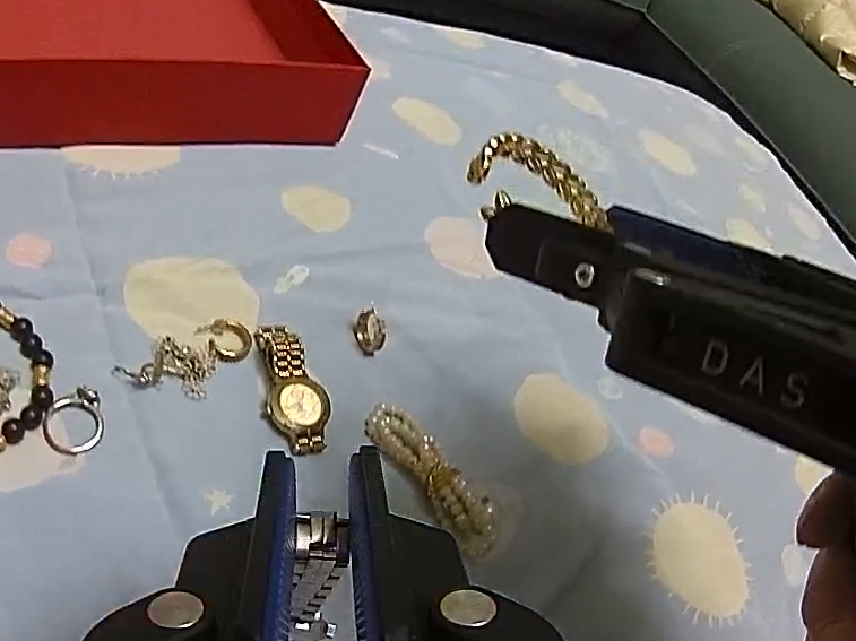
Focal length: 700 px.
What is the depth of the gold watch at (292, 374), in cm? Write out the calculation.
Real size ≈ 4.8 cm
Edge pixels: (287, 329), (303, 455)
Apparent size = √((303 − 287)² + (455 − 329)²) = 127 px
Depth = focal length × real size / apparent size = 700 × 4.8 / 127 = 26.5 cm
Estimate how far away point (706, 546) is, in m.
0.268
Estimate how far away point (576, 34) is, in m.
1.234
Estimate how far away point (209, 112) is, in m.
0.327
